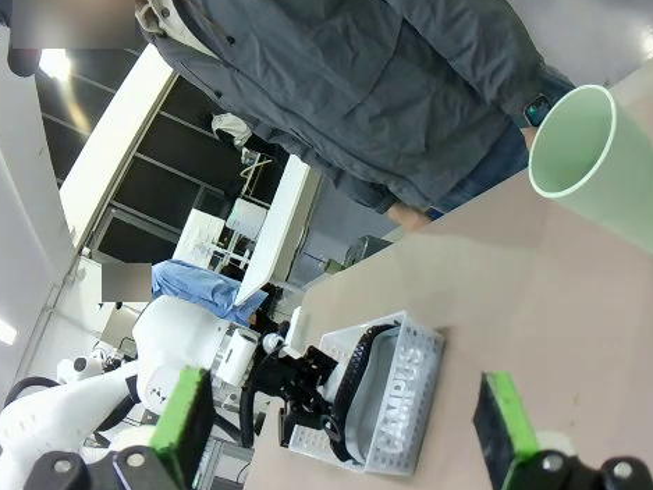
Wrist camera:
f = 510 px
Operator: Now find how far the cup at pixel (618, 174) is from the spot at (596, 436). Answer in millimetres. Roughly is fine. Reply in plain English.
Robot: The spot at (596, 436) and the cup at pixel (618, 174) are 244 mm apart.
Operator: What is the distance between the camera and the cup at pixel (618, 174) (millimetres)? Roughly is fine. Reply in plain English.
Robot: The image puts the cup at pixel (618, 174) at a depth of 297 mm.
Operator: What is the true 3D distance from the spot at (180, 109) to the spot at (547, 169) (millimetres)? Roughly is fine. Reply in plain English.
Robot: The spot at (547, 169) lies at a distance from the spot at (180, 109) of about 5283 mm.
